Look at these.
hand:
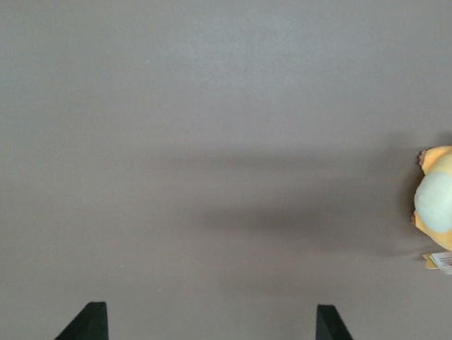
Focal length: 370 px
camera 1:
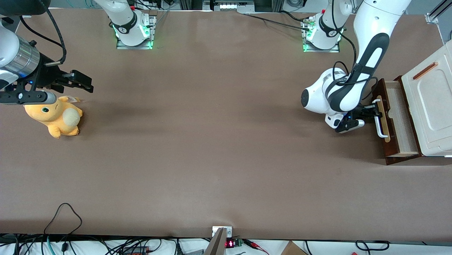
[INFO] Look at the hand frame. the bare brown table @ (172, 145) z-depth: 57.4 centimeters
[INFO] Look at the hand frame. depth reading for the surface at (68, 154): 58.8 centimeters
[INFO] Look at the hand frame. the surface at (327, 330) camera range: 11.9 centimeters
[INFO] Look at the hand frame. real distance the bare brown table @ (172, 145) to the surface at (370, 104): 30.4 centimeters
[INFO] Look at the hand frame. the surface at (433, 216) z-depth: 54.2 centimeters
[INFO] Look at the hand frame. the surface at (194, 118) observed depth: 56.2 centimeters
